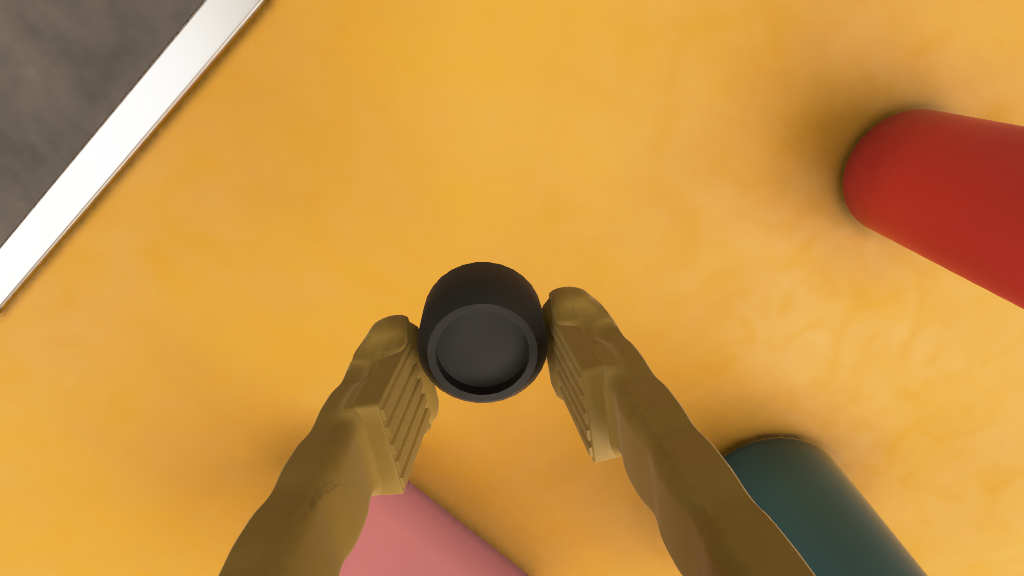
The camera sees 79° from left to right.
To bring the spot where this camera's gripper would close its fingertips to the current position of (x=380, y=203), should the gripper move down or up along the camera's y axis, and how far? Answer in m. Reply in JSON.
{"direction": "up", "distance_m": 0.060}

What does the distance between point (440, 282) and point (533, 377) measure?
36 millimetres

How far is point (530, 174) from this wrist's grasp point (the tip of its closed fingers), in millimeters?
142

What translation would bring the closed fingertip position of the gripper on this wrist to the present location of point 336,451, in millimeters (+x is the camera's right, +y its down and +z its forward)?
(-29, 14, -49)

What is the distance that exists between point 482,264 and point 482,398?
36mm

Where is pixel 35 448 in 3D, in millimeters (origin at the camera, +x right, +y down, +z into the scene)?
(-265, 89, 345)

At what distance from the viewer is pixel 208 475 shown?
357 millimetres

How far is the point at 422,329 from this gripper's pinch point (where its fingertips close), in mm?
26

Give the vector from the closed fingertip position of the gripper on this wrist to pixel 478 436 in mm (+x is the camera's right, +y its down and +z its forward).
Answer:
(-12, 65, 178)

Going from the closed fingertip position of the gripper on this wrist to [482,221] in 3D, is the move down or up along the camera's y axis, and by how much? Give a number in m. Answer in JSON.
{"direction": "up", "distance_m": 0.052}

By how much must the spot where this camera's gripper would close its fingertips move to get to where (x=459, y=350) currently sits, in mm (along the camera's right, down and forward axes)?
(-7, -3, -15)

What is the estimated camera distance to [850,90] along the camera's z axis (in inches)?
11.31

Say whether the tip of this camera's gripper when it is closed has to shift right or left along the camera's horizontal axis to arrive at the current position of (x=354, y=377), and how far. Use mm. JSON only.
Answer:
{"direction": "left", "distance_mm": 33}

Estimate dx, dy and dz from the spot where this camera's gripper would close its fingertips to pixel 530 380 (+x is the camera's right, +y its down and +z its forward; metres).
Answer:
(0.011, 0.005, -0.013)

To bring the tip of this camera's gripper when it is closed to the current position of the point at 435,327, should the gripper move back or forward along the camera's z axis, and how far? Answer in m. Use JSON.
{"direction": "back", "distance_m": 0.022}

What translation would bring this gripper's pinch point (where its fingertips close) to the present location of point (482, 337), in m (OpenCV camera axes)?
(-0.001, -0.006, -0.016)

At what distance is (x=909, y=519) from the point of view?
15.34 inches

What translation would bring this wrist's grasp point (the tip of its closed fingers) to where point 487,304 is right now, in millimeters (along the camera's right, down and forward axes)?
(1, -15, -23)

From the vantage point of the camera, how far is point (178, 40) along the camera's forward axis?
26.5 centimetres

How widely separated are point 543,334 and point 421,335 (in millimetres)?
31
